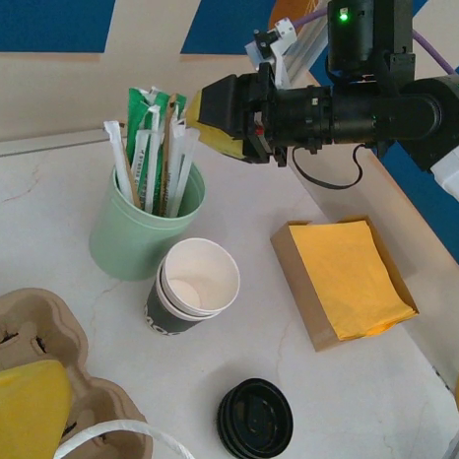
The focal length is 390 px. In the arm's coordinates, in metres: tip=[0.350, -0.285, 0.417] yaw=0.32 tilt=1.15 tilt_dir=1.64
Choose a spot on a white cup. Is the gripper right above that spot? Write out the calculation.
White cup: at (199, 273)
Spot straight below the gripper: below the picture
Error right in the picture: about 0.085 m
Error up in the picture: about 0.222 m
Picture right, in the arm's axes = (cos(yaw), sin(yaw)) = (cos(0.32), sin(0.32)) = (0.949, 0.315)
Picture up, in the arm's axes = (-sin(yaw), cos(yaw)) = (-0.315, 0.949)
Move = error right * picture right + error up * picture up = 0.085 * (0.949, 0.315) + 0.222 * (-0.315, 0.949) = (0.011, 0.237) m
Goal = tip + move = (0.350, -0.285) + (0.011, 0.237) = (0.361, -0.048) m
Length of the move = sqrt(0.011^2 + 0.237^2) = 0.237 m
Lined up (within 0.02 m)? 0.237 >= 0.02, so no
